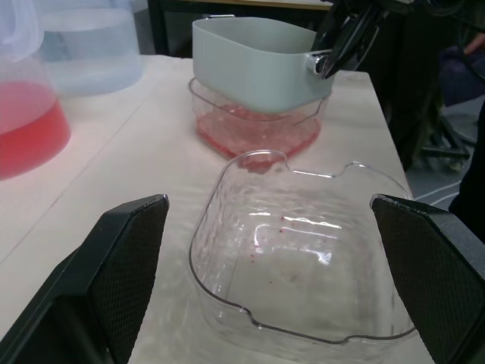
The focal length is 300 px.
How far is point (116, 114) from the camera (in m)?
0.462
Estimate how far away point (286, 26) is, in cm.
36.4
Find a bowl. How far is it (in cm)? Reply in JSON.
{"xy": [236, 130], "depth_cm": 35.4}
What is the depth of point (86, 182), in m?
0.348
